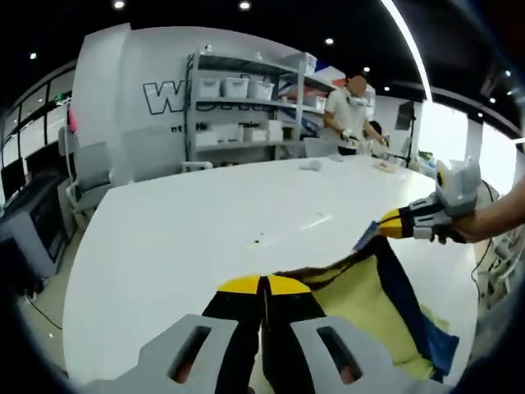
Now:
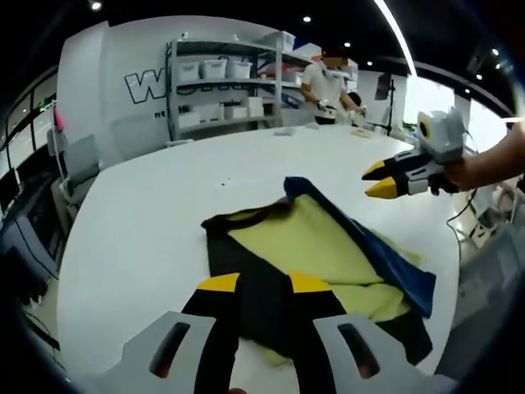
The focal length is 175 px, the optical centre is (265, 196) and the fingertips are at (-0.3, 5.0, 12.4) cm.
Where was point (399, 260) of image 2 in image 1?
[434, 329]
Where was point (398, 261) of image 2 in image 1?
[432, 331]
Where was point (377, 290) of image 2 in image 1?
[413, 364]
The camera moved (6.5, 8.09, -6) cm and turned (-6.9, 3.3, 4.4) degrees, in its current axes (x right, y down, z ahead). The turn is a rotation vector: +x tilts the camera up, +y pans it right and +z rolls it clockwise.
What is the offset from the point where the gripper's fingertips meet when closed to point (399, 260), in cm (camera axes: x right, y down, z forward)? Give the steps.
In image 1: (434, 329)
Lens distortion: too large to triangulate
Estimated depth ≈ 21.2 cm
Right of the camera ≈ 22.4 cm
Down from the camera ≈ 10.7 cm
Offset = (right, down, depth) - fingertips = (22.4, 10.7, 21.2) - (-0.3, 5.0, 12.4) = (22.7, 5.7, 8.8) cm
Would closing now pinch that exact spot? no
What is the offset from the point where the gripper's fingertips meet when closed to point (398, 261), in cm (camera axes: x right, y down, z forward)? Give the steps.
In image 1: (432, 331)
Lens distortion: too large to triangulate
Estimated depth ≈ 21.1 cm
Right of the camera ≈ 21.9 cm
Down from the camera ≈ 10.7 cm
Offset = (right, down, depth) - fingertips = (21.9, 10.7, 21.1) - (-0.3, 5.0, 12.4) = (22.2, 5.7, 8.7) cm
Would closing now pinch that exact spot? no
